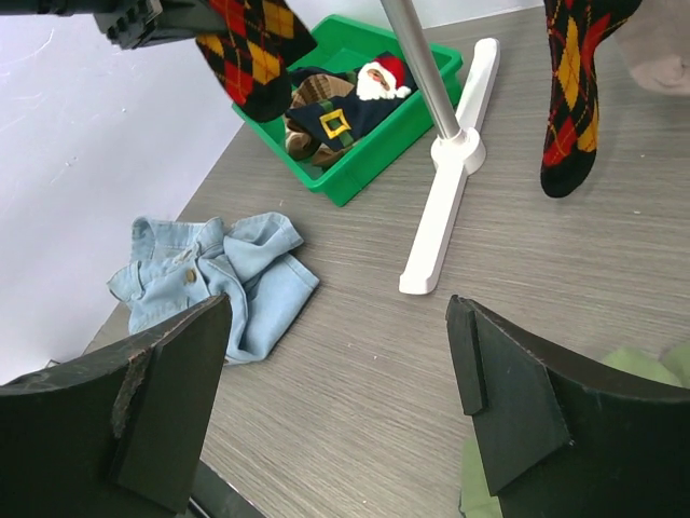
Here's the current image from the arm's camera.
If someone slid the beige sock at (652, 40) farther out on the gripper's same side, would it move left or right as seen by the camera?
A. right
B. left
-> A. right
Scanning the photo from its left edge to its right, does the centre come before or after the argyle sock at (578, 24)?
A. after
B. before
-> B. before
